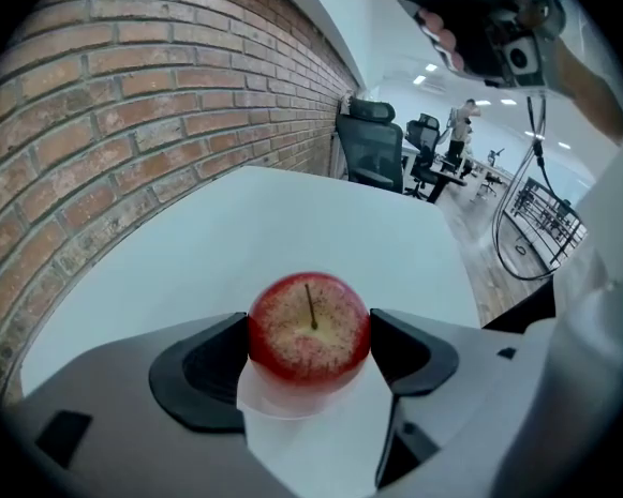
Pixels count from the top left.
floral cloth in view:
false
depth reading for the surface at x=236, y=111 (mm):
353
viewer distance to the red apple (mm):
70
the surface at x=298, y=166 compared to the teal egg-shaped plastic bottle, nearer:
not found
